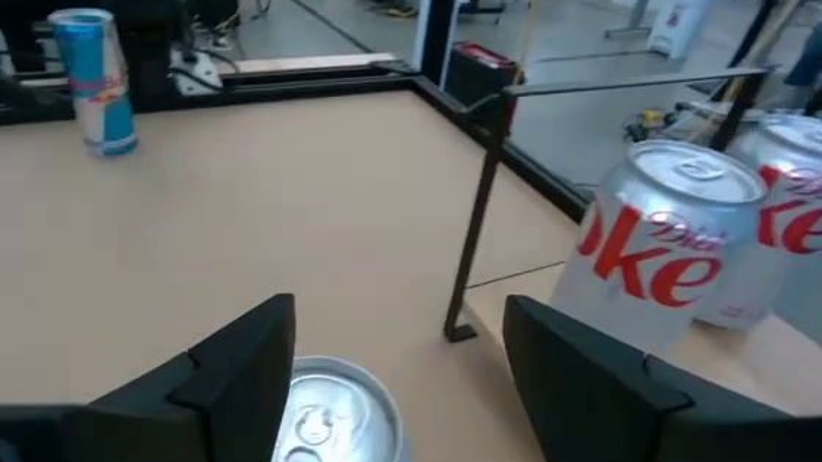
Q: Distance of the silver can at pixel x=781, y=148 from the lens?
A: 0.24 m
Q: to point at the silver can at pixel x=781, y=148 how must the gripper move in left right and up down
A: right 0.21 m; up 0.01 m
